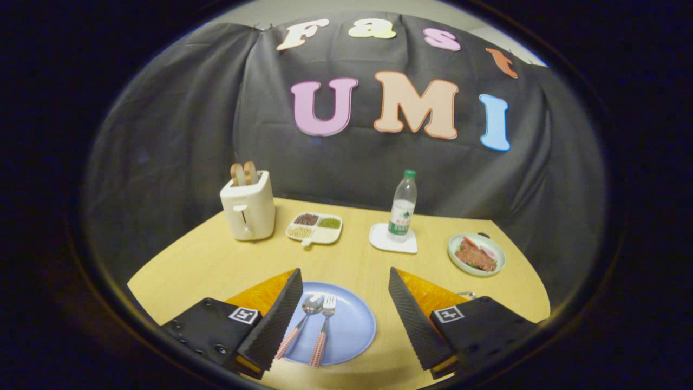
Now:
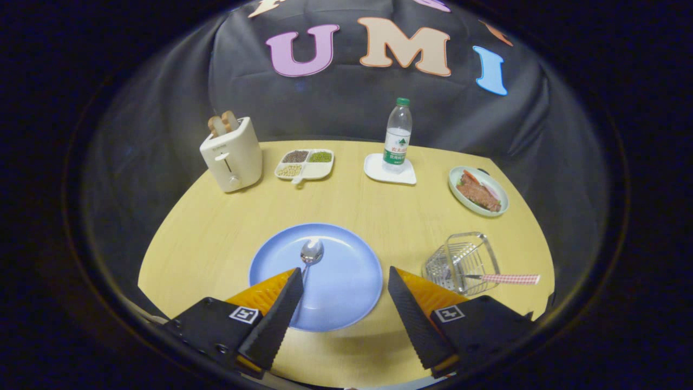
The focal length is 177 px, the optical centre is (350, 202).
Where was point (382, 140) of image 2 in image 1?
[388, 210]
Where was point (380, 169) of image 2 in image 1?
[384, 239]
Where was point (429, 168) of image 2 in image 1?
[430, 236]
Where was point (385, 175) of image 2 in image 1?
[389, 244]
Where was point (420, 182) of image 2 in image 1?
[421, 251]
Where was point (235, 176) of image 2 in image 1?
[249, 228]
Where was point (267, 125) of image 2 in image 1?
[282, 181]
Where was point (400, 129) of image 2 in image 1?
[406, 201]
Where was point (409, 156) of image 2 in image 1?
[412, 226]
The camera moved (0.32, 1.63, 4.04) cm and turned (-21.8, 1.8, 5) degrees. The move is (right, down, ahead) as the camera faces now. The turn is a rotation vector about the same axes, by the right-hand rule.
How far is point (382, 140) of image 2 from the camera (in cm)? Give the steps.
Same point in image 1: (388, 210)
Lens distortion: too large to triangulate
Estimated depth: about 64.8 cm
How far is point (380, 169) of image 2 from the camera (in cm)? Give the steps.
Same point in image 1: (384, 239)
Lens distortion: too large to triangulate
Estimated depth: about 47.1 cm
